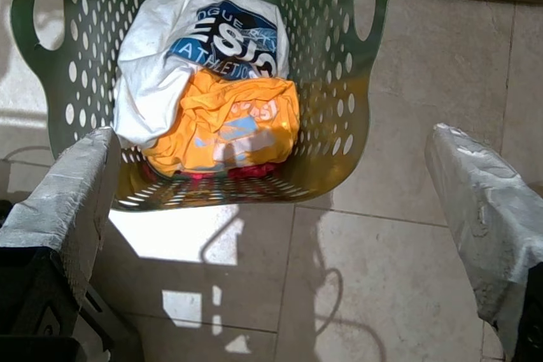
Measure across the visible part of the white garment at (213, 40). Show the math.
True span ≈ 23.4 cm
Edge pixels: (114, 90), (277, 8)
Apparent span = √((277 - 114)² + (90 - 8)²) = 182 px
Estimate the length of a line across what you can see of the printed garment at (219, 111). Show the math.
True span ≈ 12.0 cm
Edge pixels: (217, 77), (223, 171)
Apparent span = √((223 - 217)² + (171 - 77)²) = 94 px
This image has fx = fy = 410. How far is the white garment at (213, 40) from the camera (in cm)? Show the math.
Distance = focal length × true span / apparent span = 410 × 23.4 / 182 = 52.7 cm
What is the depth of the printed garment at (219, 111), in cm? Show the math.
Distance = focal length × true span / apparent span = 410 × 12.0 / 94 = 52.3 cm
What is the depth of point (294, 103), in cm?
54.6
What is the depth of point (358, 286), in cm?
65.4
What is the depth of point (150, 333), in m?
0.635
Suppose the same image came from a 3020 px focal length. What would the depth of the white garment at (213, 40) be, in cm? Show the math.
Distance = focal length × true span / apparent span = 3020 × 23.4 / 182 = 388.3 cm
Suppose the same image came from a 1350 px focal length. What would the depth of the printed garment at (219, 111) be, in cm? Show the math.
Distance = focal length × true span / apparent span = 1350 × 12.0 / 94 = 172.3 cm
